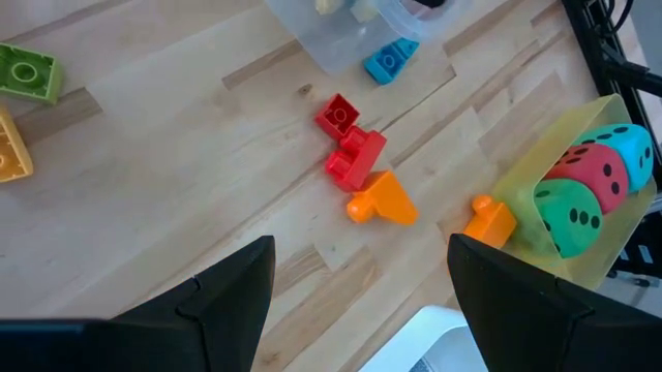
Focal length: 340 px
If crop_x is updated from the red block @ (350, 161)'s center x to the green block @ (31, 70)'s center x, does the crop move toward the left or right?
left
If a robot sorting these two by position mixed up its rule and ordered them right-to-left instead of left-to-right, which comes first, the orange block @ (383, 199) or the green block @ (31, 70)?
the orange block
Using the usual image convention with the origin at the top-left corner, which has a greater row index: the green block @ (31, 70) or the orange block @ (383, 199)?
the orange block
